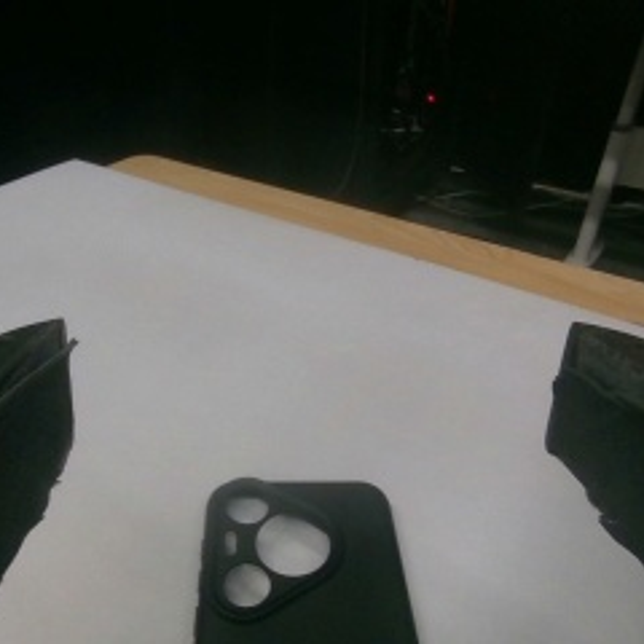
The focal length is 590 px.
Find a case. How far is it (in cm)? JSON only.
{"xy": [301, 570], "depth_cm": 22.6}
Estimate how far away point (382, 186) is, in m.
1.787
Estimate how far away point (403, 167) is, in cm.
187.7
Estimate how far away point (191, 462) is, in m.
0.278
